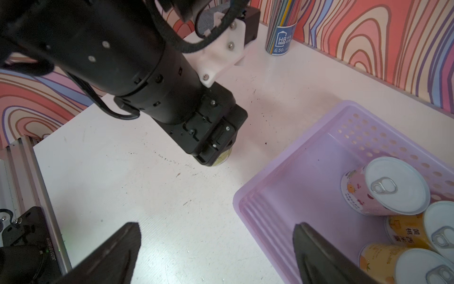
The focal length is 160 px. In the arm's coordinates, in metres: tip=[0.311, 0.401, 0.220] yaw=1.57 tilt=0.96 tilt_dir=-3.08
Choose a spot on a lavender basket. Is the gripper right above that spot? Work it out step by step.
Lavender basket: pixel (290, 194)
Where the gripper would land: (229, 232)
Offset right in the image: about 0.113 m
Offset up in the image: about 0.058 m
Image right, in the arm's axes = (cos(yaw), sin(yaw)) = (cos(1.57), sin(1.57)) = (0.001, 1.000)
Image up, in the arm's axes = (-sin(yaw), cos(yaw)) = (-1.000, 0.001)
Move = offset right * image right + offset up * image up = 0.113 * (0.001, 1.000) + 0.058 * (-1.000, 0.001) = (-0.058, 0.113) m
Target = tip + move = (0.311, 0.401) + (-0.058, 0.113) = (0.253, 0.514) m
Length of the move = sqrt((-0.058)^2 + 0.113^2) = 0.127 m
Lined up (within 0.02 m)? 0.127 >= 0.02, so no
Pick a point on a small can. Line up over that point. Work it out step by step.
Small can: pixel (383, 188)
Where the gripper would land: (229, 232)
Offset right in the image: about 0.222 m
Offset up in the image: about 0.052 m
Image right, in the arm's axes = (cos(yaw), sin(yaw)) = (cos(1.57), sin(1.57)) = (0.001, 1.000)
Image up, in the arm's axes = (-sin(yaw), cos(yaw)) = (-1.000, 0.001)
Move = offset right * image right + offset up * image up = 0.222 * (0.001, 1.000) + 0.052 * (-1.000, 0.001) = (-0.052, 0.222) m
Target = tip + move = (0.311, 0.401) + (-0.052, 0.222) = (0.259, 0.623) m
Length of the move = sqrt((-0.052)^2 + 0.222^2) = 0.228 m
Already lined up (within 0.02 m)? 0.228 >= 0.02, so no
